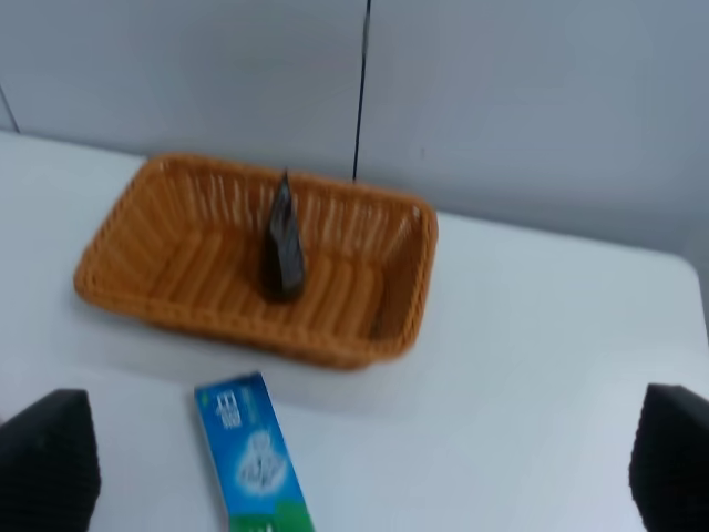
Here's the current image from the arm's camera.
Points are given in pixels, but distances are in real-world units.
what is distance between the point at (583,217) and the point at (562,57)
Somewhere around 22.1 centimetres.

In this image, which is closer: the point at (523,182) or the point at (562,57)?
The point at (562,57) is nearer.

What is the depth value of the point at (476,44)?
60.3 centimetres or so.

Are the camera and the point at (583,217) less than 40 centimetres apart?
No

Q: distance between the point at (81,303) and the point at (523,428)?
Looks like 43.1 centimetres.

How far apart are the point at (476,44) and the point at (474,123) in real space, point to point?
Straight line: 9.3 centimetres.

